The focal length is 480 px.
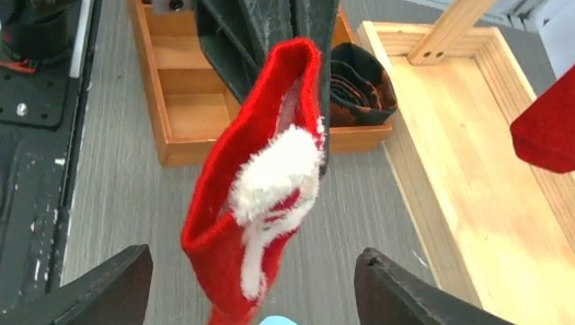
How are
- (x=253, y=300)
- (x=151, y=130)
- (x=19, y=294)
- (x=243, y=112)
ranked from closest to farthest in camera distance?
(x=243, y=112) < (x=253, y=300) < (x=19, y=294) < (x=151, y=130)

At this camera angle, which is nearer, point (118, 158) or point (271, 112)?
point (271, 112)

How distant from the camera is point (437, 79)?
69.4 cm

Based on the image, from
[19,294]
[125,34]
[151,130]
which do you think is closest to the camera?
[19,294]

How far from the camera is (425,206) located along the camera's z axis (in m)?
0.54

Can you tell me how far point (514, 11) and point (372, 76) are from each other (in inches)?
19.89

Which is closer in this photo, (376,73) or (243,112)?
(243,112)

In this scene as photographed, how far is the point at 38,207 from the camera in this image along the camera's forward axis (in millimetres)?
416

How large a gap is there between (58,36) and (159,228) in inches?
8.50

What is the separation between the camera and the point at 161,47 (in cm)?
54.8

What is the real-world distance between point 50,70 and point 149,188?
0.16m

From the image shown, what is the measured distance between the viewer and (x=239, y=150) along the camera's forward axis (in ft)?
0.39

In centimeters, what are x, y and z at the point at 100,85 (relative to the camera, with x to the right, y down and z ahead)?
(-20.1, -8.2, 50.4)

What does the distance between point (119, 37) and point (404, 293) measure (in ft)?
1.71

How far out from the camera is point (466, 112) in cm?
68.0

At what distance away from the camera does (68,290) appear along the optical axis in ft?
0.33

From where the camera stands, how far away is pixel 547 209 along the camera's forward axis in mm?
642

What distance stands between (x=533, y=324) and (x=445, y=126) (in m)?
0.27

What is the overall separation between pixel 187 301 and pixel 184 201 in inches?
3.98

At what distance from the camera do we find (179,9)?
200 mm

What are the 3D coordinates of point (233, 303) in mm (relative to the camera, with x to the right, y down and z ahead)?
(-17, 44, 143)

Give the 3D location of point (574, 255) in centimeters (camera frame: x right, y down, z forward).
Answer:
(36.6, 12.0, 61.7)
